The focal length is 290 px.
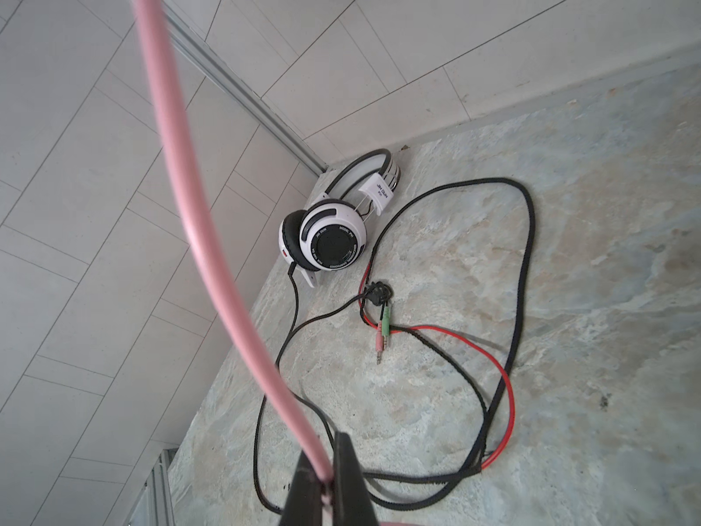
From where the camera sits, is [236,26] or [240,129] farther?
[240,129]

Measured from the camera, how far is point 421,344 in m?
0.311

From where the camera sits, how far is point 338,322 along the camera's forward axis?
42.0 centimetres

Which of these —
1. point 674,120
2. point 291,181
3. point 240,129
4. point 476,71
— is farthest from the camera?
point 291,181

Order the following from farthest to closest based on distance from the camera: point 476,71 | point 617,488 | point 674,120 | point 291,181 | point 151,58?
point 291,181 > point 476,71 > point 674,120 > point 617,488 > point 151,58

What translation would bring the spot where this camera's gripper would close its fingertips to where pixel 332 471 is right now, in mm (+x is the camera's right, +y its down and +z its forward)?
(4, -5, -15)

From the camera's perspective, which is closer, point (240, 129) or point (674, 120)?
point (674, 120)

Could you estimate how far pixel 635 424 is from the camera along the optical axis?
187mm

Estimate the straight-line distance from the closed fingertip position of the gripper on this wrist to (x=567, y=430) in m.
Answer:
0.198

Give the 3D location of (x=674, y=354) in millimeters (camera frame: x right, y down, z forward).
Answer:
(196, 53, 193)

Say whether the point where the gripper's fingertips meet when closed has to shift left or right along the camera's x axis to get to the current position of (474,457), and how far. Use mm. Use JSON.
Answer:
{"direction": "right", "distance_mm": 104}

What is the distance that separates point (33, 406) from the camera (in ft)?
1.587

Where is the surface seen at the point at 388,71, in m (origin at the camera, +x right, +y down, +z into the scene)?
(0.054, -0.263, 0.463)

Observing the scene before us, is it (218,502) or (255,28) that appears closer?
(218,502)

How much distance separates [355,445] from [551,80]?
0.444m

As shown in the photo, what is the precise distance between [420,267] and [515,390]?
0.162 meters

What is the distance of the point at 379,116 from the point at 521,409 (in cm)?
47.6

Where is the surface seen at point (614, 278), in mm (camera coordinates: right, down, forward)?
(192, 12, 233)

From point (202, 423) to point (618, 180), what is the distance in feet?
2.282

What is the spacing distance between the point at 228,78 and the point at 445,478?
2.407 feet

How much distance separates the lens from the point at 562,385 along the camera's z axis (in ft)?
0.718

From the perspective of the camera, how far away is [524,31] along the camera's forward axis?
348mm

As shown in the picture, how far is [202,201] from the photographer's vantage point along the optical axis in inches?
2.61

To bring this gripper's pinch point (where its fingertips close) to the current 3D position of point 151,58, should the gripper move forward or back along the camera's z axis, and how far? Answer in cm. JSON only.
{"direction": "back", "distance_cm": 2.6}

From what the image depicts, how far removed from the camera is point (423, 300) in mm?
338

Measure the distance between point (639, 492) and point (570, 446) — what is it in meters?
0.034

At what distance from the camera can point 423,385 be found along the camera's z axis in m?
0.287
